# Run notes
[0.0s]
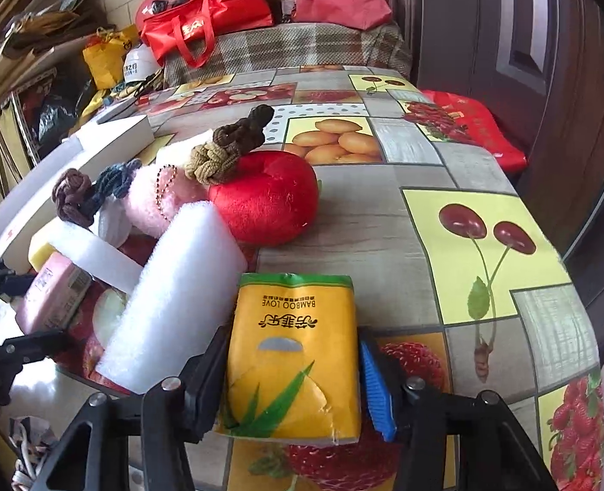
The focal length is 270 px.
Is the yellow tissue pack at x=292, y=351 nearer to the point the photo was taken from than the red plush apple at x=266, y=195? Yes.
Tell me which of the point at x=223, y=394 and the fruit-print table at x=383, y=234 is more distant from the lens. The fruit-print table at x=383, y=234.
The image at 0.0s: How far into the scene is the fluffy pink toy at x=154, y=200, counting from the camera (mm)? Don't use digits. One hundred thirty-two millimetres.
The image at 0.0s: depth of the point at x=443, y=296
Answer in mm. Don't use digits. One hundred thirty-one millimetres.
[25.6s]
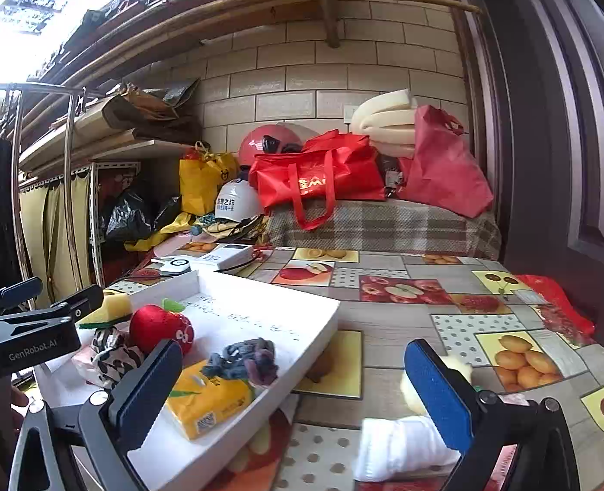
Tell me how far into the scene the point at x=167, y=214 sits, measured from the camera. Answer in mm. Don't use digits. Nine hundred fifty-six millimetres.
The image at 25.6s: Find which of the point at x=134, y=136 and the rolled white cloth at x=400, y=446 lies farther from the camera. The point at x=134, y=136.
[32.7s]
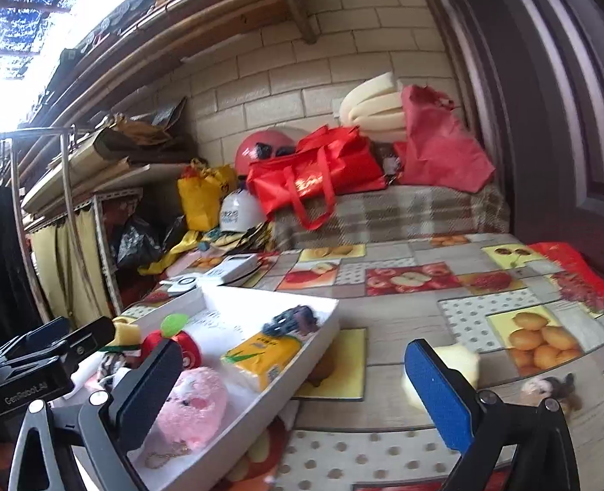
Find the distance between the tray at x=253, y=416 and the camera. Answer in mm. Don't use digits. One hundred sixty millimetres.
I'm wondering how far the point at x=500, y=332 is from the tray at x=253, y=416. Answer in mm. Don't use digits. Two hundred seventy-six millimetres.
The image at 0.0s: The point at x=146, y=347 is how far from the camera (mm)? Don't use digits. Ninety-three millimetres.
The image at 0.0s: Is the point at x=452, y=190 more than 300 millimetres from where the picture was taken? No.
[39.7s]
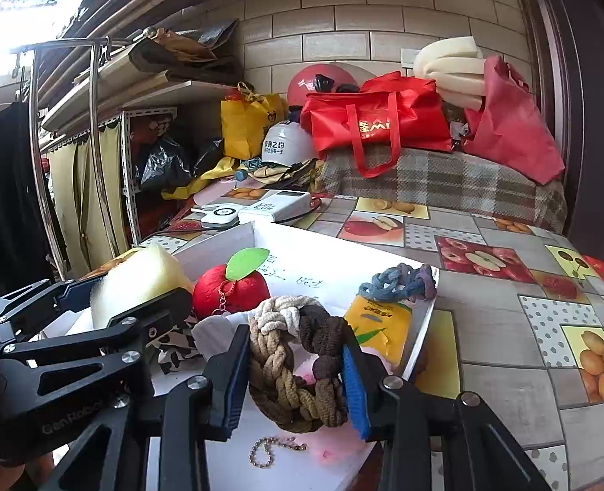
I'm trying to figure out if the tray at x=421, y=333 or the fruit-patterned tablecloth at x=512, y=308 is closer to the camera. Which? The tray.
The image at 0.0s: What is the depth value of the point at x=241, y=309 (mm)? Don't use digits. One hundred six millimetres.
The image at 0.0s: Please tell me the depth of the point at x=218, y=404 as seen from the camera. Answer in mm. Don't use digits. Eighty millimetres.
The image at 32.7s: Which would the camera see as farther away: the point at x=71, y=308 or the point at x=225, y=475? The point at x=71, y=308.
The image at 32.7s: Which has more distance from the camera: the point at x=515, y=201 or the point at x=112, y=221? The point at x=112, y=221.
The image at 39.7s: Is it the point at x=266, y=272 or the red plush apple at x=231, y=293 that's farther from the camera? The point at x=266, y=272.
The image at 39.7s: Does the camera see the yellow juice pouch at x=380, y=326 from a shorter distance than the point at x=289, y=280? Yes.
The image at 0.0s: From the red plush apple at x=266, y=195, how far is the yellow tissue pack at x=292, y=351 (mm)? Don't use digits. Seventy-six millimetres.
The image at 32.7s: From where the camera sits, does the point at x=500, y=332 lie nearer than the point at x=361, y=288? Yes.
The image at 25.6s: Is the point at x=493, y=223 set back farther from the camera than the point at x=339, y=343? Yes.
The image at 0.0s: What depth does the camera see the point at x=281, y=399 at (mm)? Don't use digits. Eighty-three millimetres.
